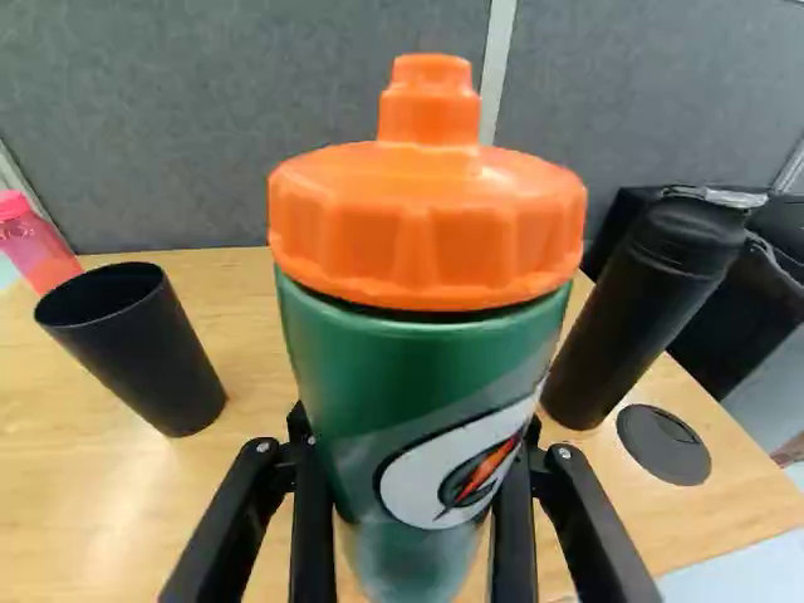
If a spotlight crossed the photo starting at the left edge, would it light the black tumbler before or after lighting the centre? Before.
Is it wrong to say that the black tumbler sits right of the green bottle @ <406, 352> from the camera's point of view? Yes.
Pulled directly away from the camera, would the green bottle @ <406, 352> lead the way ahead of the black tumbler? No.
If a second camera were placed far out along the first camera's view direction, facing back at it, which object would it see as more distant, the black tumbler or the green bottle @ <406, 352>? The green bottle.
